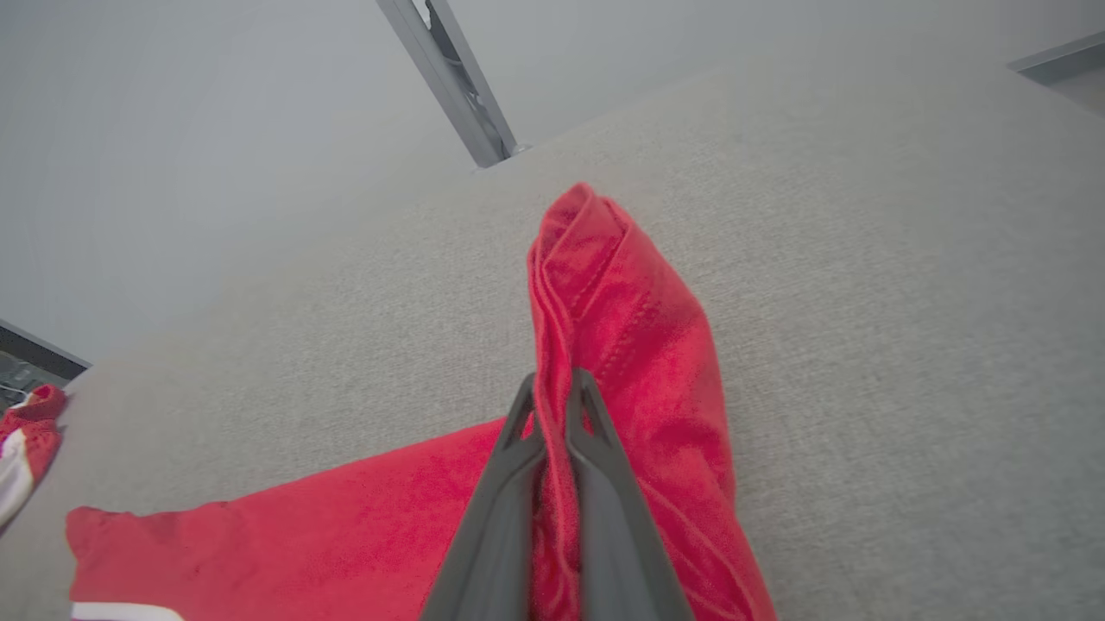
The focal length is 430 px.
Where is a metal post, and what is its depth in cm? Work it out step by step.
Position in the image: (448, 77)
Opposite edges: (429, 88), (477, 59)
Apparent span = √((477 - 429)² + (88 - 59)²) = 56 px
Physical span ≈ 7.4 cm
Depth = focal length × physical span / apparent span = 430 × 7.4 / 56 = 56.8 cm
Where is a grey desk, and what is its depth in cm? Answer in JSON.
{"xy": [863, 258], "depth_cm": 17.8}
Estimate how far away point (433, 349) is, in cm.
23.6
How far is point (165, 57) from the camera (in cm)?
50.9
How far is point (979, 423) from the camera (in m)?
0.133
